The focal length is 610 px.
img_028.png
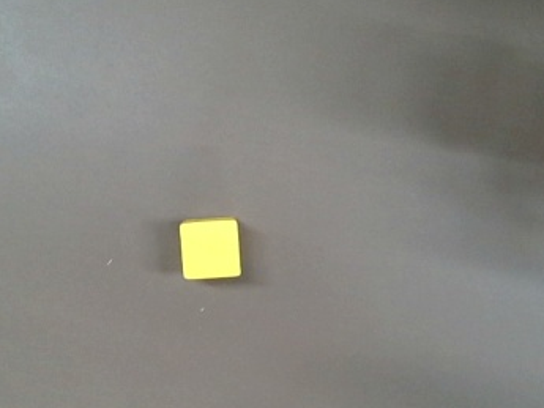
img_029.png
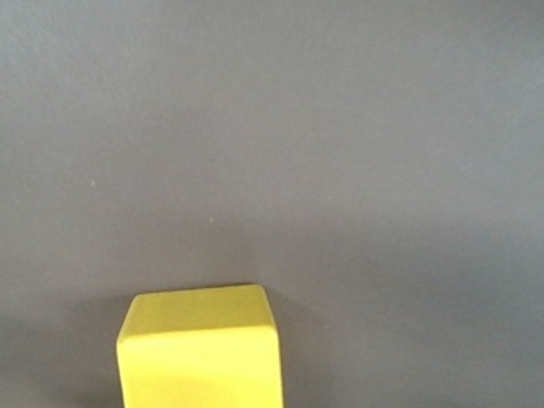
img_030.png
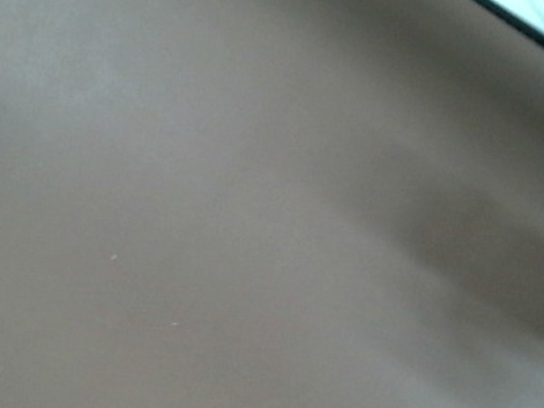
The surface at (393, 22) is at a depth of 69 cm.
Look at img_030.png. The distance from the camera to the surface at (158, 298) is 65 cm.
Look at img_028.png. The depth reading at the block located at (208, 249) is 52 cm.
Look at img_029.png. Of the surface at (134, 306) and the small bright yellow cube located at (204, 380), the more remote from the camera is the surface at (134, 306).
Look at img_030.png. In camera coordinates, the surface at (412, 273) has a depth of 67 cm.
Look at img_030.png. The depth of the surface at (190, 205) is 66 cm.
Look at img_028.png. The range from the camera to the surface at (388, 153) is 58 cm.
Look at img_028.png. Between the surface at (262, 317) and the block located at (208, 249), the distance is 10 cm.
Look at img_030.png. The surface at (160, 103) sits 66 cm from the camera.
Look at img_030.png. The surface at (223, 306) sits 65 cm from the camera.
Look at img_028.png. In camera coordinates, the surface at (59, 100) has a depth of 55 cm.
